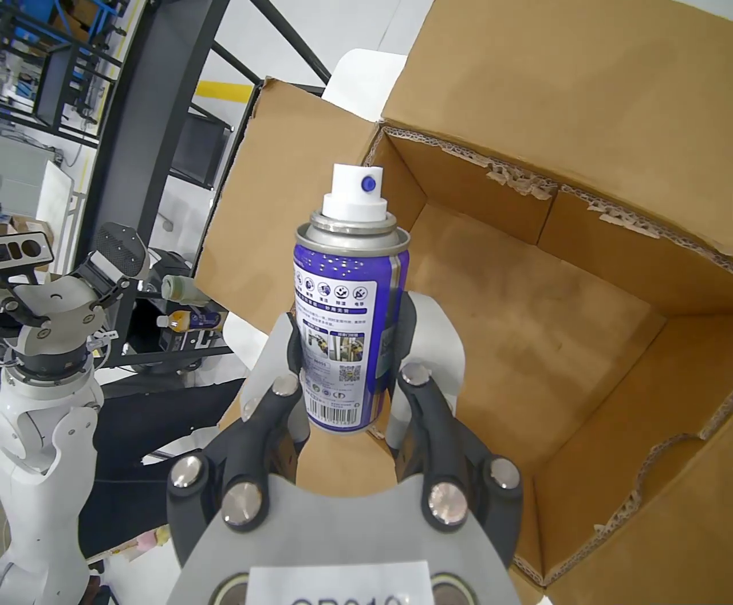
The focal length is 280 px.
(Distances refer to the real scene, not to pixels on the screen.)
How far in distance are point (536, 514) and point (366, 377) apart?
267 millimetres

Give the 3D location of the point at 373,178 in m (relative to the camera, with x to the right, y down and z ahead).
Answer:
(0.005, -0.040, 0.089)

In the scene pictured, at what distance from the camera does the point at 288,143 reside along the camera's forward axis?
0.260m

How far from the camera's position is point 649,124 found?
0.468 ft

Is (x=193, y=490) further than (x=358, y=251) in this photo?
No

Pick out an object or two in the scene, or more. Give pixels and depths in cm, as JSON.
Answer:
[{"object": "spray can", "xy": [349, 285], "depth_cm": 9.1}]

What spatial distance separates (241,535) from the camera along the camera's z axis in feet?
0.174

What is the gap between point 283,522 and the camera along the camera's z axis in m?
0.054

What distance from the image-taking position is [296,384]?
0.279 feet

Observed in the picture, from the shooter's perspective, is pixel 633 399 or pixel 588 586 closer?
pixel 588 586

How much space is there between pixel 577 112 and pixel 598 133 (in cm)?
1.9

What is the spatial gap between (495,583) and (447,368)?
5.1cm

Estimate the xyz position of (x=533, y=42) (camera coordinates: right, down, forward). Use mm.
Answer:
(118, -175, 170)

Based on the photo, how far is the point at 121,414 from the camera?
2.126 ft

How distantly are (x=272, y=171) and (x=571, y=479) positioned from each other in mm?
398

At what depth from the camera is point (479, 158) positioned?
0.200 m

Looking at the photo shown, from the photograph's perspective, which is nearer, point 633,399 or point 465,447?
point 465,447

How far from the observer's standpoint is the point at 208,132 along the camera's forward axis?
1.326 meters
